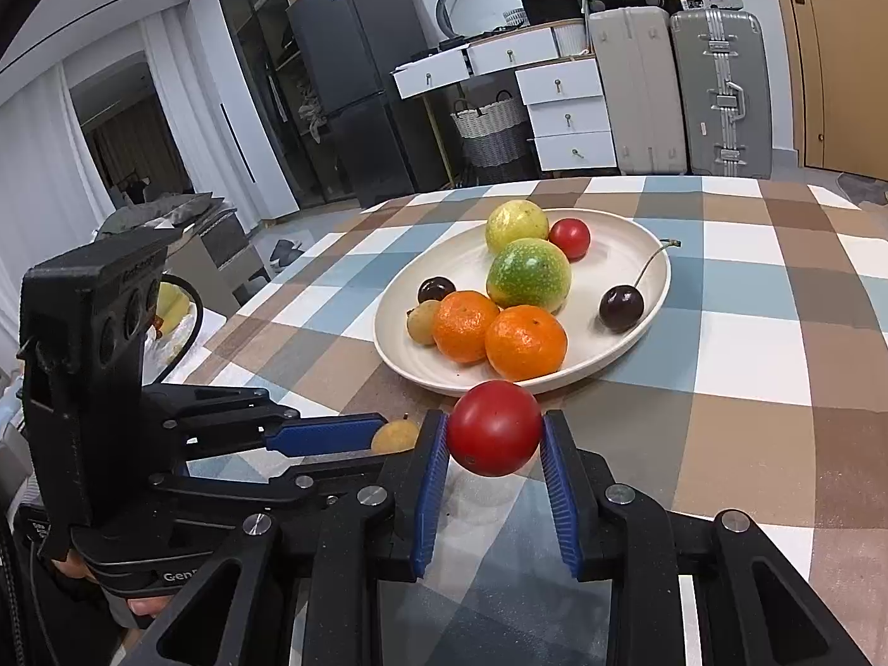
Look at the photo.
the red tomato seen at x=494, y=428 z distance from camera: 11.4 cm
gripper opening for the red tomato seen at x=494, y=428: 3.0 cm
